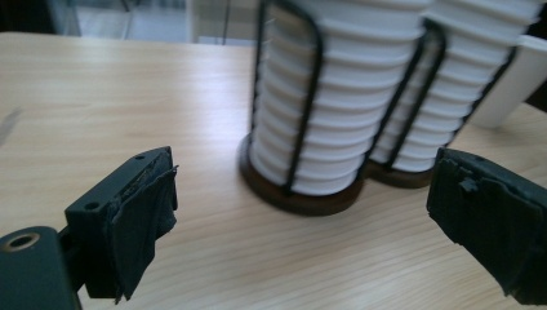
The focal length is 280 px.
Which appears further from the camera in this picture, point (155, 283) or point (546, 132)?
point (546, 132)

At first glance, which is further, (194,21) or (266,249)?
(194,21)

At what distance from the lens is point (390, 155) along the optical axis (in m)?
0.237

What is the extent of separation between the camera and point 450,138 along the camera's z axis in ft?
0.799

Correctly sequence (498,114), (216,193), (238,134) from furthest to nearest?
1. (498,114)
2. (238,134)
3. (216,193)

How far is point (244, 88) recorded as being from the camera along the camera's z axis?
1.154ft

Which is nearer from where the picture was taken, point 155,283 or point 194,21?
point 155,283

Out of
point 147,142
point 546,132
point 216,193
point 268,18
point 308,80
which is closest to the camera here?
point 308,80

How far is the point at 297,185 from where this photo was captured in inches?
7.68

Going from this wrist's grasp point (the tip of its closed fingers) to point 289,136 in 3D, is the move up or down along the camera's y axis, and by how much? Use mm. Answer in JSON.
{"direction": "up", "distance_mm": 19}

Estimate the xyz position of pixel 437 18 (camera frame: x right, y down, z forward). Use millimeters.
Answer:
(108, -90, 182)

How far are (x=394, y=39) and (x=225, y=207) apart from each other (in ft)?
0.473

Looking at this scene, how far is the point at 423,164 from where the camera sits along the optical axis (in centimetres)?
24.3

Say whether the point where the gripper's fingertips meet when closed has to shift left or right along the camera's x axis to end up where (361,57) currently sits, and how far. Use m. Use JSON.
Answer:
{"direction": "right", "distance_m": 0.034}

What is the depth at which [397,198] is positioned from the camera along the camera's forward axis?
234 millimetres

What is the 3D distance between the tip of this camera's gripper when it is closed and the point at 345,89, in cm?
6.3

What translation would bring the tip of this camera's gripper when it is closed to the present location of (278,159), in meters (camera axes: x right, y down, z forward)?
(-0.006, -0.004, 0.078)

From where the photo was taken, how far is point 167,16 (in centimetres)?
292.2

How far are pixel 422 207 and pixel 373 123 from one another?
0.100 metres

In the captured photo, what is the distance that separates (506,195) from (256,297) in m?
0.125

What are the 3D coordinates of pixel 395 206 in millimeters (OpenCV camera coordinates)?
(99, 41, 227)

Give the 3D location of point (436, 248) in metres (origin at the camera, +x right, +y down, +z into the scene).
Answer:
(0.117, 0.067, 0.198)

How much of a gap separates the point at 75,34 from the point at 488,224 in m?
2.073

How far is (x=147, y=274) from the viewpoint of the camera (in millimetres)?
151

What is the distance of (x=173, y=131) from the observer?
0.257m

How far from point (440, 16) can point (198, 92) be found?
0.243 meters

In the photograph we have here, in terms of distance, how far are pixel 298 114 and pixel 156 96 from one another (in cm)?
20.1
